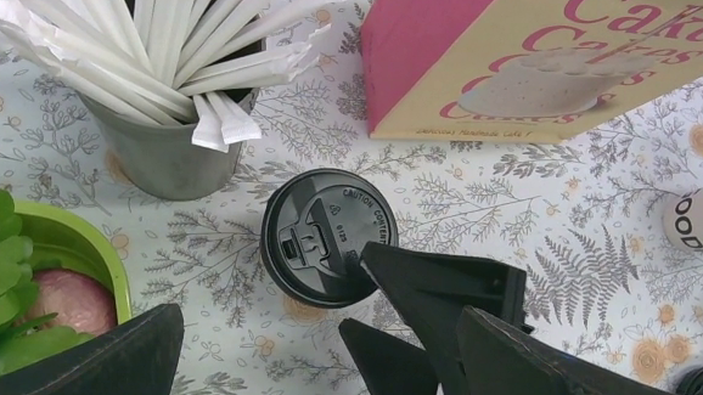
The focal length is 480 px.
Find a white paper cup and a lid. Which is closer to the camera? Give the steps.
White paper cup: pixel (695, 214), depth ≈ 47.3 cm
Lid: pixel (325, 213), depth ≈ 29.6 cm
Comparison: 29.6 < 47.3
Closer: lid
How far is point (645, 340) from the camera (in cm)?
49.0
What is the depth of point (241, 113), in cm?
21.5
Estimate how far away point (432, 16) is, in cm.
30.7
